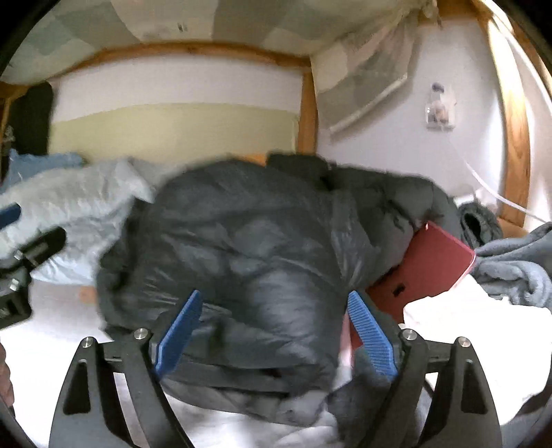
Q: Let me know the depth of pixel (417, 190). Measure in inches. Leave out the unit.
A: 13.2
Q: Depth of pixel (270, 279) from the viewer in inches? Leave out the unit.
A: 5.9
Q: What's the depth to pixel (329, 302) in inches? Leave out the unit.
A: 5.7
Q: Looking at this photo, what's the depth of pixel (190, 348) in inches? Leave out the unit.
A: 5.1
Q: Which is nearer to the camera, would you say: pixel (160, 283) or pixel (189, 162)?
A: pixel (160, 283)
Q: What's the 3D distance pixel (160, 283) to pixel (270, 279) in inches? Leave out the unit.
A: 3.5
